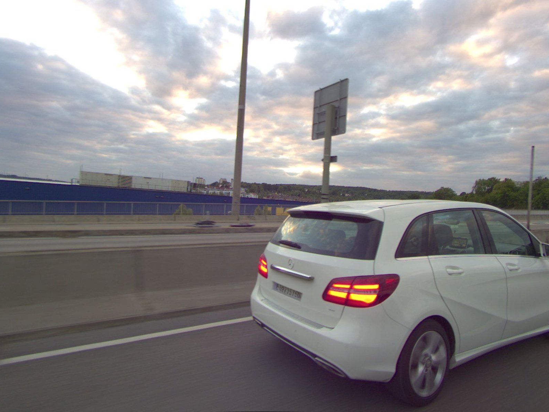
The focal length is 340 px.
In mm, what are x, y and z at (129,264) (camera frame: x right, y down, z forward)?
(-2092, 809, 4818)

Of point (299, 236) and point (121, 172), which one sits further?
point (121, 172)

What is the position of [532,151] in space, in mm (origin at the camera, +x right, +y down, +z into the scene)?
(9035, -1844, 12145)

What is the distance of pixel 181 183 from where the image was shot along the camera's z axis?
69.8 m

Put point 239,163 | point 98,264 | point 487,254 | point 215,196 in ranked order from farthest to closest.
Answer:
point 215,196 > point 239,163 > point 98,264 > point 487,254

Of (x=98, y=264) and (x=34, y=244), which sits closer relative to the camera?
(x=98, y=264)

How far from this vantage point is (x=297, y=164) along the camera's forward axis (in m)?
2.24

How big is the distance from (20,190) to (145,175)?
74.5ft

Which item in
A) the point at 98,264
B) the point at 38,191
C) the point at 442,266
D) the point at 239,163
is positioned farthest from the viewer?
the point at 38,191

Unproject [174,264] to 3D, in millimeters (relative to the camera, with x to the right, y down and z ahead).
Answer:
(-1544, 866, 5151)

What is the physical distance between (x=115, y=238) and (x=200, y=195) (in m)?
47.8

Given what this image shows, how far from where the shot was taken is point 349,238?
2447 mm

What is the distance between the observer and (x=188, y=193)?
69.7 m

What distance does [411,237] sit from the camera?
280 cm

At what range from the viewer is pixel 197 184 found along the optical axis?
71.4 metres

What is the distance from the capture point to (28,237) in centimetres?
1119

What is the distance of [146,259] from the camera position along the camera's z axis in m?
4.95

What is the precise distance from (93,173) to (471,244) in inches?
2651

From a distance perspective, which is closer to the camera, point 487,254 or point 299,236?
point 299,236

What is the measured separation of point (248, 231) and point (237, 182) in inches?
1191

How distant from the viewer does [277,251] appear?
2.06m

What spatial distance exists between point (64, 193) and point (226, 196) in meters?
25.8

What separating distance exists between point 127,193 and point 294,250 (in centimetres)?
5546
